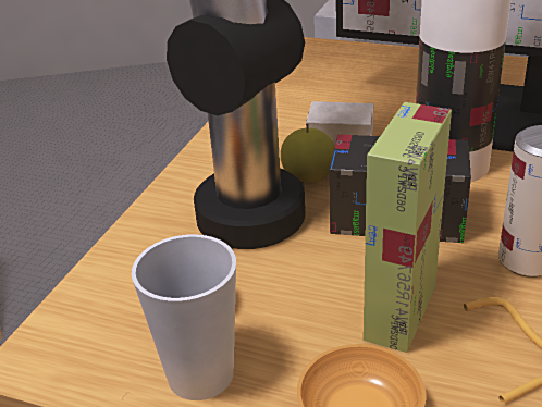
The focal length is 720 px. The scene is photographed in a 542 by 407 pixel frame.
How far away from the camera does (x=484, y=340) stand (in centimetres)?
59.8

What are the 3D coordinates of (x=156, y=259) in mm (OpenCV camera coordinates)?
(-86, 42, 548)

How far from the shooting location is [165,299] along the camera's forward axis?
0.493m

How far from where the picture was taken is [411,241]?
0.527 m

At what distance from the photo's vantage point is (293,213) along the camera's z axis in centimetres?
71.6

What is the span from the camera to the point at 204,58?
620mm

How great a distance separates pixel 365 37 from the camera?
36.26 inches

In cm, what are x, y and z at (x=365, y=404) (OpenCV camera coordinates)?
(7.1, 15.1, 54.6)

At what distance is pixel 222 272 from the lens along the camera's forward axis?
0.553 m

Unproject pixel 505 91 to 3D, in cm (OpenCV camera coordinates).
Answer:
(31.4, -14.9, 95.5)

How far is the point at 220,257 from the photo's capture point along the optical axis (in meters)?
0.548

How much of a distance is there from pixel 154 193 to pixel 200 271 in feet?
0.878

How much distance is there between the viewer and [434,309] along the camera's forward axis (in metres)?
0.632
